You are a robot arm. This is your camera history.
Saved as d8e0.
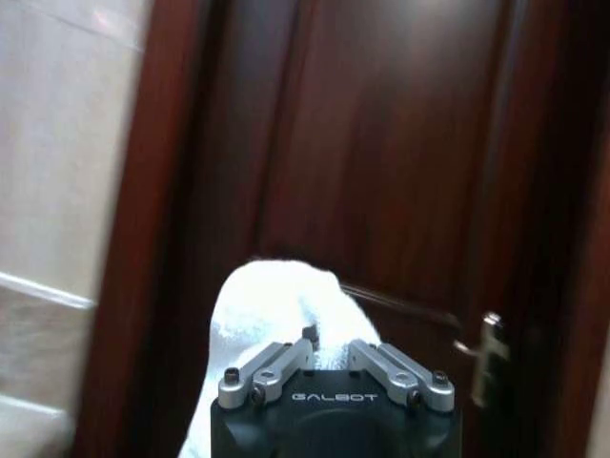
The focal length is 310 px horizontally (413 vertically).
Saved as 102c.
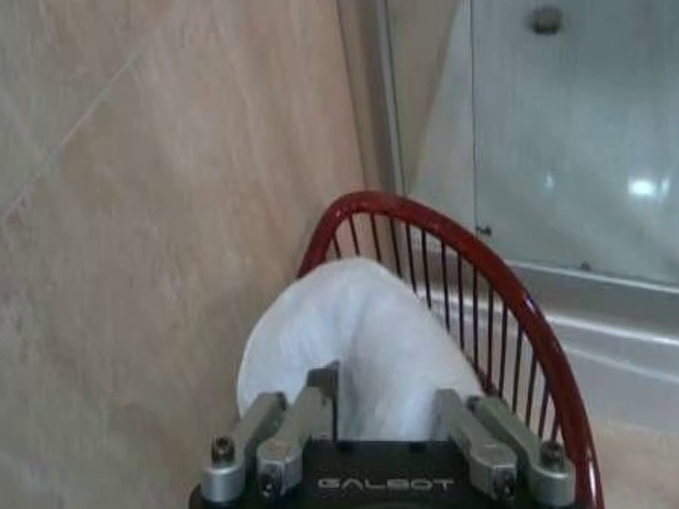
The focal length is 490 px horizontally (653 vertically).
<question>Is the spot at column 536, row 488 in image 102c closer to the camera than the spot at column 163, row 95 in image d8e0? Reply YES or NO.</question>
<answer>YES.</answer>
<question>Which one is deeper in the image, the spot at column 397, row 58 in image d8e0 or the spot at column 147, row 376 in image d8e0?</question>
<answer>The spot at column 397, row 58 in image d8e0.</answer>
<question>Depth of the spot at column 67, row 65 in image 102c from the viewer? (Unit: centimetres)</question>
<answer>22.3 centimetres.</answer>
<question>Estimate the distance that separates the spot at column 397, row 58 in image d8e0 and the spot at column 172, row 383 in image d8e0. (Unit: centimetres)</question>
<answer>63.3 centimetres.</answer>
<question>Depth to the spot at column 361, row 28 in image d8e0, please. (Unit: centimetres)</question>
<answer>62.4 centimetres.</answer>
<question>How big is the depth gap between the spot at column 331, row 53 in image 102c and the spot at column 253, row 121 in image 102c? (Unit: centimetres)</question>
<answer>12.3 centimetres.</answer>
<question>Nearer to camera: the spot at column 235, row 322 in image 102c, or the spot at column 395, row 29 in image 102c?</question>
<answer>The spot at column 235, row 322 in image 102c.</answer>
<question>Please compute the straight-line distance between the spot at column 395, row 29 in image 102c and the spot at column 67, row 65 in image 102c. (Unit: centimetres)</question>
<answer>37.5 centimetres.</answer>
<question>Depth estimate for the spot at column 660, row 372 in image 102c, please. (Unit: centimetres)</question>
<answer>63.4 centimetres.</answer>
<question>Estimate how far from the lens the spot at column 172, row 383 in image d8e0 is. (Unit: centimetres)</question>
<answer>55.5 centimetres.</answer>
